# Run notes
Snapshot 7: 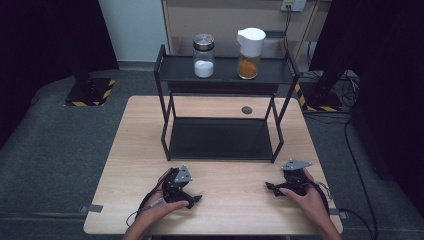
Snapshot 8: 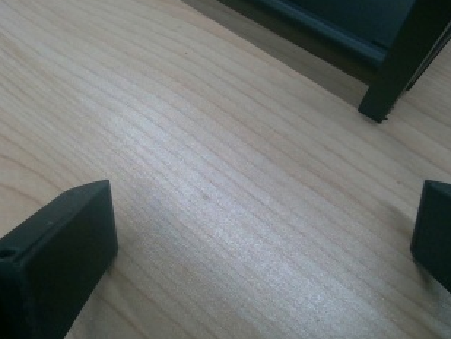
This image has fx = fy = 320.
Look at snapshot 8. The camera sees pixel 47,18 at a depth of 18 centimeters.
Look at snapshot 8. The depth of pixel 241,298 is 11 centimeters.
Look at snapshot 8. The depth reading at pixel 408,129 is 14 centimeters.
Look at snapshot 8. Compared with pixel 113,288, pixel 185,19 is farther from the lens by 8 centimeters.
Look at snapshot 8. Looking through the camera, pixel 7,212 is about 13 centimeters away.
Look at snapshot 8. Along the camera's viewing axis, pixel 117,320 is 10 centimeters out.
